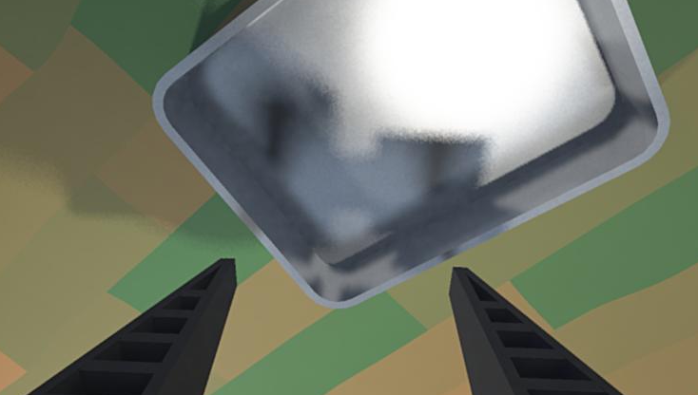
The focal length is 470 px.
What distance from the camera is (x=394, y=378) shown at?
19.6 centimetres

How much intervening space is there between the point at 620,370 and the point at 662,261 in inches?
2.09

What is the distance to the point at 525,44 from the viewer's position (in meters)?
0.131

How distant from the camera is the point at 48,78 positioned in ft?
0.467

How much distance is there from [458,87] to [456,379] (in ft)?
0.404

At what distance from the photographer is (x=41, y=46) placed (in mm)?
138

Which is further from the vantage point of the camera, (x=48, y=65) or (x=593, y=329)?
(x=593, y=329)

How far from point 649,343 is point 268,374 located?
0.498 ft

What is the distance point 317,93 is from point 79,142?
8.1 centimetres

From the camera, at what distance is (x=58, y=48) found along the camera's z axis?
0.138 m

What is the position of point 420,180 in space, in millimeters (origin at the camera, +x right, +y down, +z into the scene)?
(23, -5, 151)

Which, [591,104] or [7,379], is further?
[7,379]

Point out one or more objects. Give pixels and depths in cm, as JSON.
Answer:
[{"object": "tray", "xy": [412, 115], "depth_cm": 14.1}]

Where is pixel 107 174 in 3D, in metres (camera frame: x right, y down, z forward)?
(-0.082, -0.008, 0.157)

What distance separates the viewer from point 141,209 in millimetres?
163

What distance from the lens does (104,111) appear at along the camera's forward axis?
14.7 cm

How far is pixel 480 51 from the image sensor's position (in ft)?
0.433
